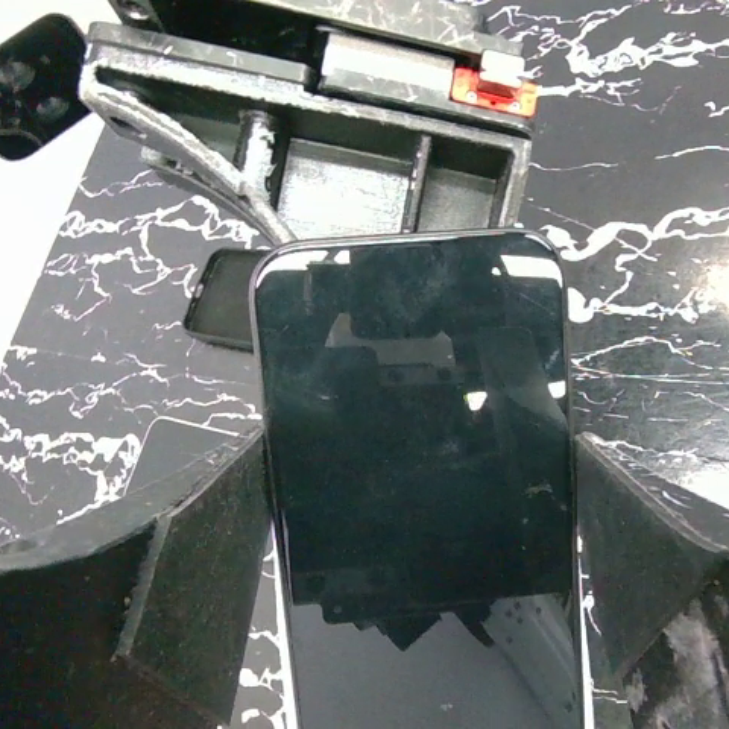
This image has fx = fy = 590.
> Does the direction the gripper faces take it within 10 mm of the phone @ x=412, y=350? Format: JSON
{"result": false}
